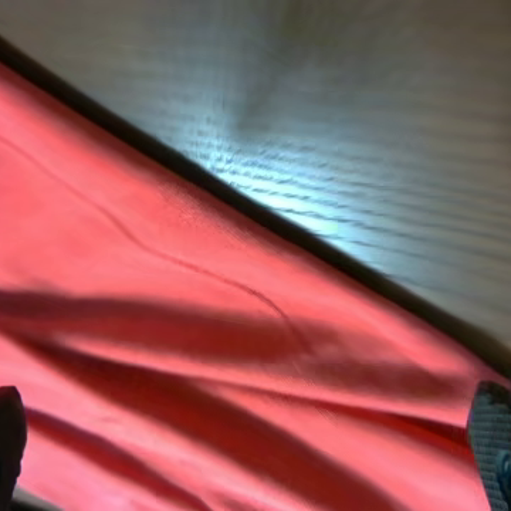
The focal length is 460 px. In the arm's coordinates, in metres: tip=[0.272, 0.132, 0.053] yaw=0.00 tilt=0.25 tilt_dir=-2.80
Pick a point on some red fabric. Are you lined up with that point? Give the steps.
Red fabric: pixel (14, 260)
Where the gripper would land: (289, 268)
Error right in the image ≈ -0.110 m
Error up in the image ≈ -0.015 m
Image right, in the arm's axes = (cos(yaw), sin(yaw)) = (cos(0.00), sin(0.00)) = (1.000, 0.000)
Image up, in the arm's axes = (-sin(yaw), cos(yaw)) = (0.000, 1.000)
Move = error right × image right + error up × image up = -0.110 × (1.000, 0.000) + (-0.015) × (0.000, 1.000) = (-0.110, -0.015) m
Goal = tip + move = (0.272, 0.132) + (-0.110, -0.015) = (0.162, 0.117) m
Length of the move = √((-0.110)² + (-0.015)²) = 0.111 m
Lined up (within 0.02 m)? 0.111 ≥ 0.02, so no
